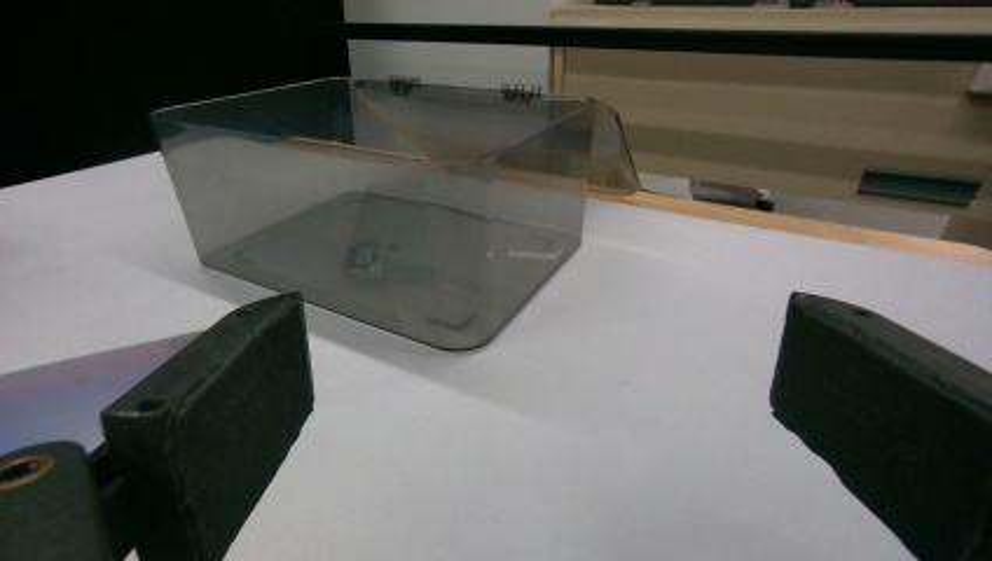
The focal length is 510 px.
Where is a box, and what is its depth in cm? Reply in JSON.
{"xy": [387, 220], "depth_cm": 23.3}
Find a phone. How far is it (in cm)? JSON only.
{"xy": [80, 391], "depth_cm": 23.1}
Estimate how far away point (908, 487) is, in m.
0.07
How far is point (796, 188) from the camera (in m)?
1.29
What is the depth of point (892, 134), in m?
1.13
